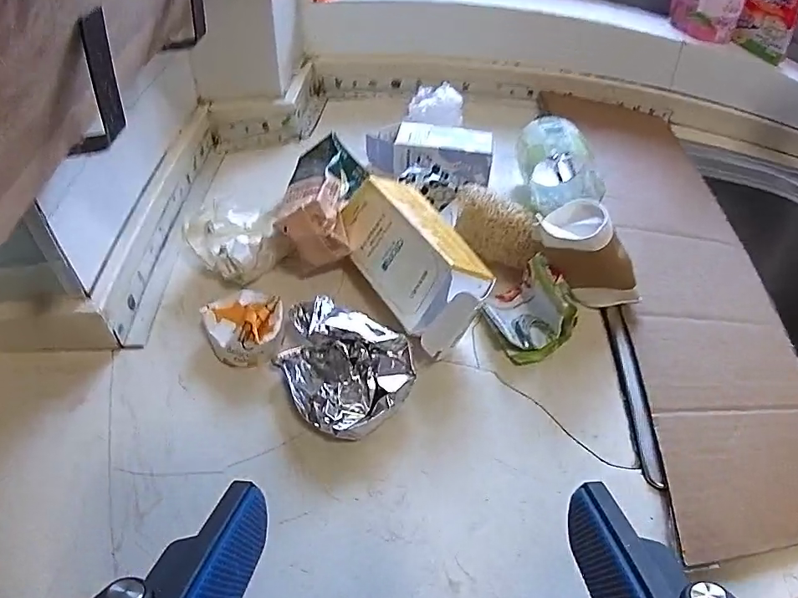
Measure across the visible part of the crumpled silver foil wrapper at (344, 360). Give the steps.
Real span ≈ 6.9 cm
Edges: (312, 428), (367, 315)
Span in the image = sqrt((367 - 312)^2 + (428 - 315)^2) = 126 px
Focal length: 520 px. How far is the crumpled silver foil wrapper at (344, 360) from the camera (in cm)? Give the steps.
Distance from the camera = focal length * real span / span in the image = 520 * 6.9 / 126 = 28.5 cm
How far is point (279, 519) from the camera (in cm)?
26.3
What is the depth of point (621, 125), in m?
0.508
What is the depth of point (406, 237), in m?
0.312
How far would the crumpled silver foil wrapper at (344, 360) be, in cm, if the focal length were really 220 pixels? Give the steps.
Distance from the camera = focal length * real span / span in the image = 220 * 6.9 / 126 = 12.0 cm
